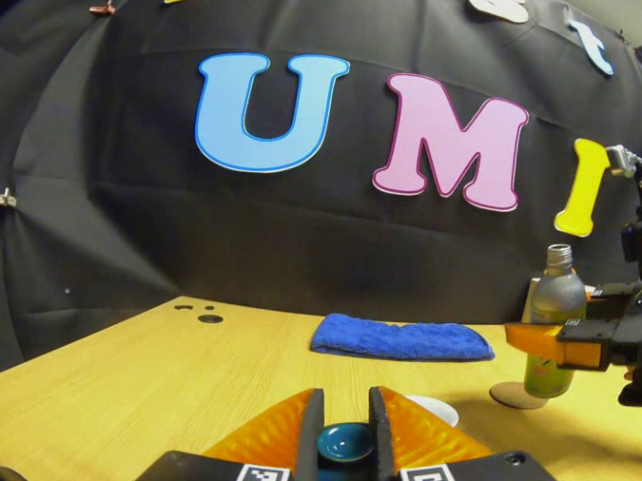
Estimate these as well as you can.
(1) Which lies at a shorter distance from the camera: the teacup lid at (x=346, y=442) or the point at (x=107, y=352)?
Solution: The teacup lid at (x=346, y=442).
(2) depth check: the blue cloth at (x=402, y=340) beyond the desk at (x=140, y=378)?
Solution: Yes.
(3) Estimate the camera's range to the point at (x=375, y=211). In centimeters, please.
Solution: 67.2cm.
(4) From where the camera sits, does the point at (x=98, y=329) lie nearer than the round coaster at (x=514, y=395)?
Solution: No.
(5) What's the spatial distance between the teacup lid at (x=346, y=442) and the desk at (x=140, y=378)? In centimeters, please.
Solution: 33.7cm.
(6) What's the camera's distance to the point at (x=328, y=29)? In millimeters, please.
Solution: 574mm.
